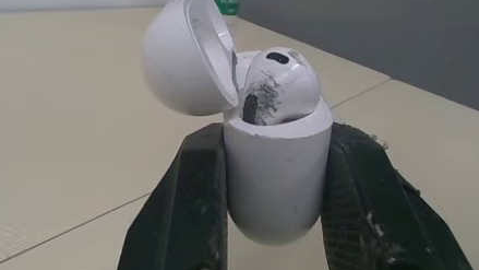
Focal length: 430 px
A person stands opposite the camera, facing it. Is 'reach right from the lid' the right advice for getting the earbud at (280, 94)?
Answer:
no
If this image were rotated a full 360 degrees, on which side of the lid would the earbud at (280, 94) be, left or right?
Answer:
right
